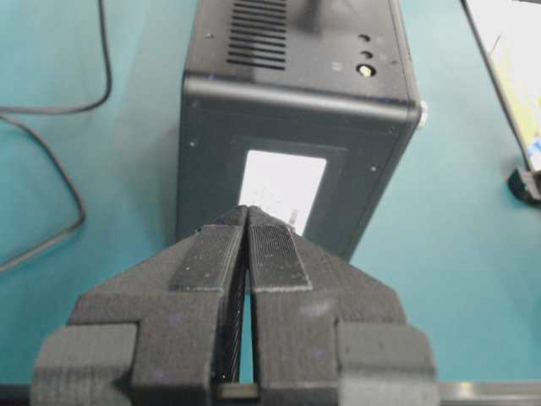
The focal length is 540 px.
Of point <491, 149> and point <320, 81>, point <320, 81> is higher.
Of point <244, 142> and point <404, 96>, point <404, 96> is higher.
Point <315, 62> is 8 in above the table.
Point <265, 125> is 7 in above the table.
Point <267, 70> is 8 in above the table.
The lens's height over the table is 14 in.
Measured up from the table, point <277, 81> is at 8 in.
